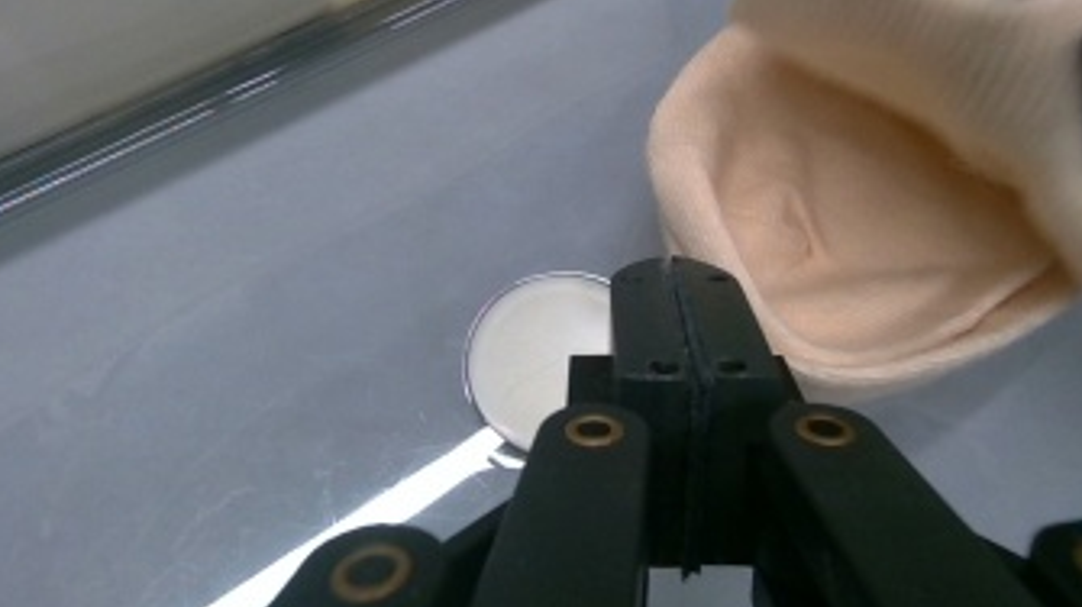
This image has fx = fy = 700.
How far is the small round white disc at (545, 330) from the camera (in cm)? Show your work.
True size ≈ 3.4 cm
Edges: (480, 409), (592, 275)
Size in the image = √((592 - 480)² + (409 - 275)²) = 175 px
Distance = focal length · true size / size in the image = 700 · 3.4 / 175 = 13.6 cm
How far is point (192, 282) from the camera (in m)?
0.140
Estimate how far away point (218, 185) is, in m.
0.149
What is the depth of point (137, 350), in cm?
13.4
